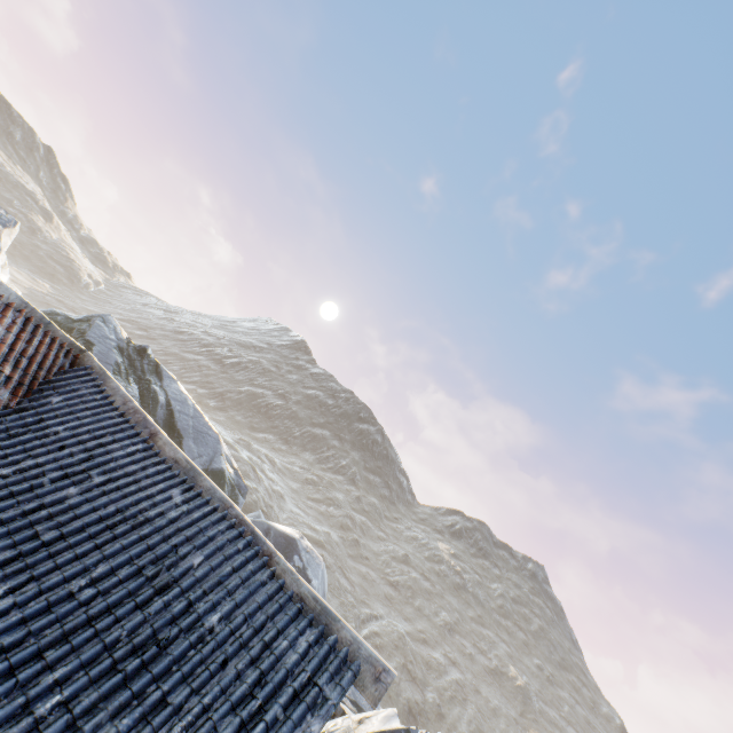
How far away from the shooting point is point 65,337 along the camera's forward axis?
6.91 meters

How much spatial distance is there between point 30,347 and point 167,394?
16.8m

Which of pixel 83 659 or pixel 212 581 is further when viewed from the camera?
pixel 212 581

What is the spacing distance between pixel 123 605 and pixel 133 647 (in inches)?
19.5

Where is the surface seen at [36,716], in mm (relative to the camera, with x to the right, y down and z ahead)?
(-2831, 2998, 3141)

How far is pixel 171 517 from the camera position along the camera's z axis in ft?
16.7

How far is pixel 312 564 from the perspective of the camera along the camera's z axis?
82.0 ft

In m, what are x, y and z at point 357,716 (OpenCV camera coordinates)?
(-0.30, 12.41, 13.00)

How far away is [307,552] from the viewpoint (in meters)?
25.5

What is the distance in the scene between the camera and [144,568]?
4449 mm

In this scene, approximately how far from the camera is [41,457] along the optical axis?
525cm

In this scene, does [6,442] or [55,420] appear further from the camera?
[55,420]

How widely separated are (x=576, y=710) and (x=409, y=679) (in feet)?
169

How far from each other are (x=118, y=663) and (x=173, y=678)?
1.84 feet

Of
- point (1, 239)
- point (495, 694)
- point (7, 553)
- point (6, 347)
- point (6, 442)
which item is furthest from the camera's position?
point (495, 694)

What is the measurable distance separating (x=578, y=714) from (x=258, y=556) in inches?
3609

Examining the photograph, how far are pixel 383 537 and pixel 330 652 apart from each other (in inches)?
2968

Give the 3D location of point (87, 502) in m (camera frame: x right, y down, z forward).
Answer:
(-3.74, 1.82, 4.91)

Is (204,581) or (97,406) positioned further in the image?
(97,406)

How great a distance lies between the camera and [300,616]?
4645mm

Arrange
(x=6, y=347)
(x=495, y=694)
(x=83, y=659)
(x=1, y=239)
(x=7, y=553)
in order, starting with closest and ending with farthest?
1. (x=83, y=659)
2. (x=7, y=553)
3. (x=6, y=347)
4. (x=1, y=239)
5. (x=495, y=694)

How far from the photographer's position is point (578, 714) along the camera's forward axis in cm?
6425

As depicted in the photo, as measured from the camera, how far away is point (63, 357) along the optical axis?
6.91 metres
